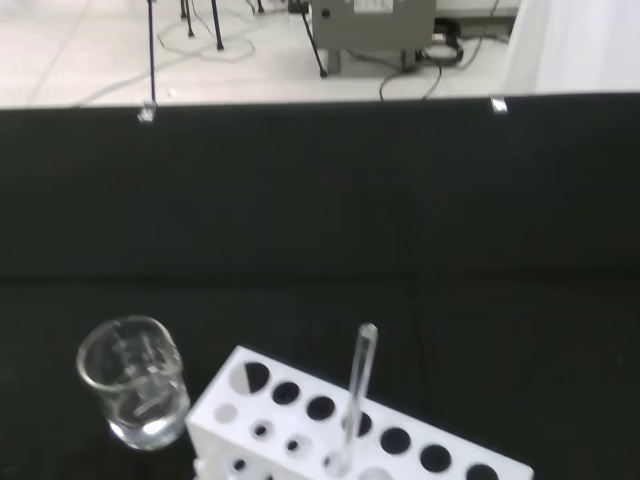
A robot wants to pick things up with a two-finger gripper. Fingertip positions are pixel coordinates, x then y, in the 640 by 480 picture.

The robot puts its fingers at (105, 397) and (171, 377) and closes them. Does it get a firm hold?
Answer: No

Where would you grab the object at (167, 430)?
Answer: [[75, 395], [186, 346]]

